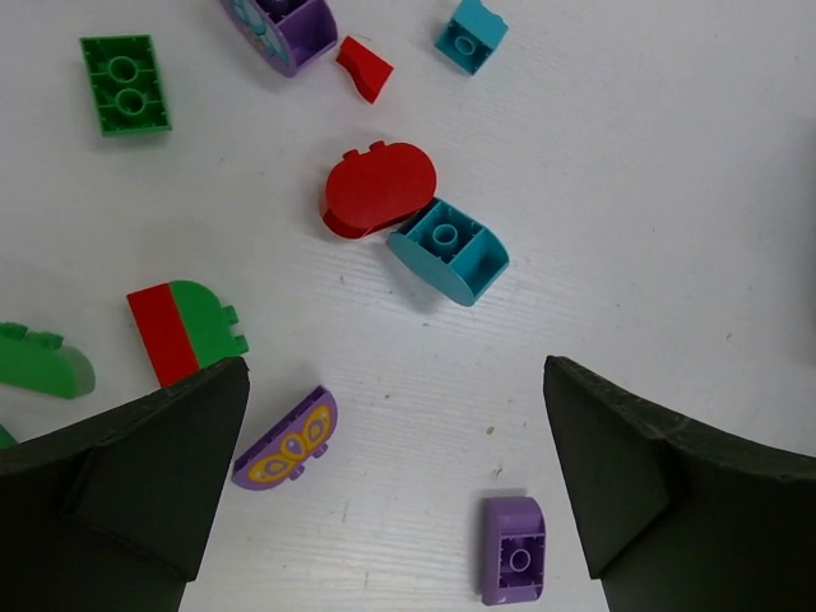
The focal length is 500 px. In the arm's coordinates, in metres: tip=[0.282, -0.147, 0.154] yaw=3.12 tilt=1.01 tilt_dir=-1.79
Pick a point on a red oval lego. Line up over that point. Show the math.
Red oval lego: at (378, 188)
Going straight down, the gripper lands at: (327, 362)
Offset right in the picture: about 0.021 m
Offset up in the picture: about 0.092 m
Picture right, in the arm's axes = (cos(yaw), sin(yaw)) = (cos(3.12), sin(3.12)) = (-1.000, 0.022)
Picture up, in the arm's axes = (-sin(yaw), cos(yaw)) = (-0.022, -1.000)
Move = offset right * picture right + offset up * picture up = 0.021 * (-1.000, 0.022) + 0.092 * (-0.022, -1.000) = (-0.023, -0.092) m
Target = tip + move = (0.282, -0.147) + (-0.023, -0.092) = (0.259, -0.239) m
Distance to move = sqrt((-0.023)^2 + (-0.092)^2) = 0.095 m
Lined up before the move (within 0.02 m)? 0.095 >= 0.02, so no
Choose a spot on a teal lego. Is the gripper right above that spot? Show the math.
Teal lego: at (449, 249)
Going straight down, the gripper lands at: (327, 362)
Offset right in the picture: about 0.059 m
Offset up in the picture: about 0.060 m
Picture right, in the arm's axes = (cos(yaw), sin(yaw)) = (cos(3.12), sin(3.12)) = (-1.000, 0.022)
Picture up, in the arm's axes = (-sin(yaw), cos(yaw)) = (-0.022, -1.000)
Move = offset right * picture right + offset up * picture up = 0.059 * (-1.000, 0.022) + 0.060 * (-0.022, -1.000) = (-0.060, -0.059) m
Target = tip + move = (0.282, -0.147) + (-0.060, -0.059) = (0.222, -0.206) m
Distance to move = sqrt((-0.060)^2 + (-0.059)^2) = 0.084 m
Lined up (within 0.02 m)? 0.084 >= 0.02, so no
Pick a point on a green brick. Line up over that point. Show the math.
Green brick: at (120, 63)
Going straight down, the gripper lands at: (327, 362)
Offset right in the picture: about -0.107 m
Offset up in the picture: about 0.147 m
Picture right, in the arm's axes = (cos(yaw), sin(yaw)) = (cos(3.12), sin(3.12)) = (-1.000, 0.022)
Picture up, in the arm's axes = (-sin(yaw), cos(yaw)) = (-0.022, -1.000)
Move = offset right * picture right + offset up * picture up = -0.107 * (-1.000, 0.022) + 0.147 * (-0.022, -1.000) = (0.104, -0.149) m
Target = tip + move = (0.282, -0.147) + (0.104, -0.149) = (0.386, -0.296) m
Distance to move = sqrt(0.104^2 + (-0.149)^2) = 0.182 m
Lined up before the move (within 0.02 m)? 0.182 >= 0.02, so no
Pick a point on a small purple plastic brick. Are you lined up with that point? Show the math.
Small purple plastic brick: at (514, 542)
Going straight down, the gripper lands at: (327, 362)
Offset right in the picture: about 0.108 m
Offset up in the picture: about -0.107 m
Picture right, in the arm's axes = (cos(yaw), sin(yaw)) = (cos(3.12), sin(3.12)) = (-1.000, 0.022)
Picture up, in the arm's axes = (-sin(yaw), cos(yaw)) = (-0.022, -1.000)
Move = offset right * picture right + offset up * picture up = 0.108 * (-1.000, 0.022) + (-0.107) * (-0.022, -1.000) = (-0.106, 0.109) m
Target = tip + move = (0.282, -0.147) + (-0.106, 0.109) = (0.176, -0.038) m
Distance to move = sqrt((-0.106)^2 + 0.109^2) = 0.152 m
Lined up (within 0.02 m)? 0.152 >= 0.02, so no
